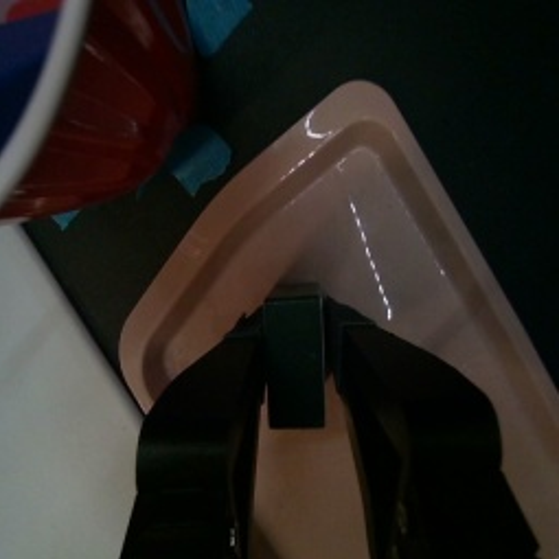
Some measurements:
The point at (180, 402) is it farther from camera than the point at (474, 369)? no
Is the camera closer to the point at (259, 82) than to the point at (183, 476)? no
Depth estimate for the point at (343, 134), please. [cm] Round it. Just the number. 14
